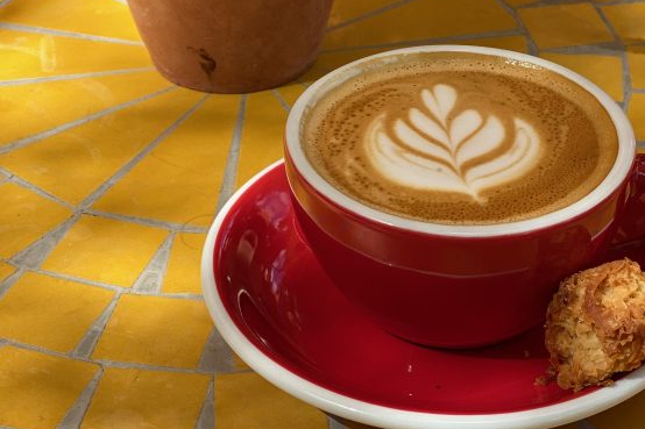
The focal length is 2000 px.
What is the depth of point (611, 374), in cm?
58.4
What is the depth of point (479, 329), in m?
0.603
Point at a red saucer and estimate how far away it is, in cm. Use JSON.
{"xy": [378, 362], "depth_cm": 61.3}
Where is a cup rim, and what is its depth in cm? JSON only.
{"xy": [459, 229], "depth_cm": 57.9}
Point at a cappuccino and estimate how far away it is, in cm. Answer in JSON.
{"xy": [459, 138], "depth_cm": 62.4}
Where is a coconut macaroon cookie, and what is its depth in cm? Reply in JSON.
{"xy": [608, 323], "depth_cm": 58.0}
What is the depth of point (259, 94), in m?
0.777
